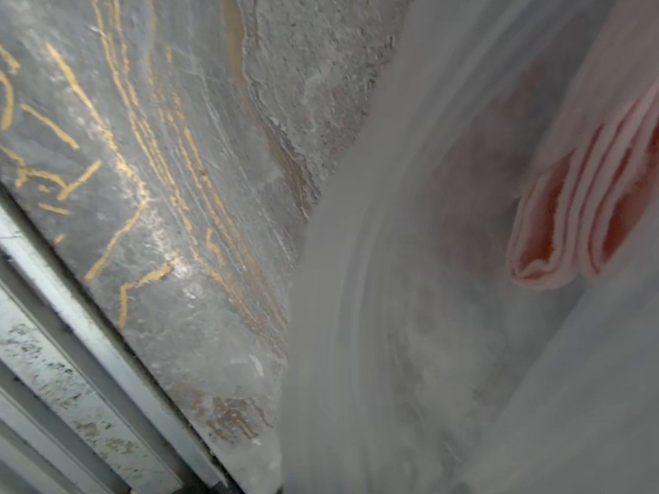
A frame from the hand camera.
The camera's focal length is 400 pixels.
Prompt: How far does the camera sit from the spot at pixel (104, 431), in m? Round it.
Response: Estimated at 0.20 metres.

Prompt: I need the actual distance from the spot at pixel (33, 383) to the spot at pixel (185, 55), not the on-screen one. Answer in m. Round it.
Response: That's roughly 0.14 metres.

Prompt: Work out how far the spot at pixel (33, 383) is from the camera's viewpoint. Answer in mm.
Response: Looks like 182 millimetres.

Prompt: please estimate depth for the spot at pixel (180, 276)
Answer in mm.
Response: It's roughly 180 millimetres from the lens.

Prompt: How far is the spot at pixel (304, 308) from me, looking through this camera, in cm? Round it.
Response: I'd say 19 centimetres.

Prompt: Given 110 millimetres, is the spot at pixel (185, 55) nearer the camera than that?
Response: No.

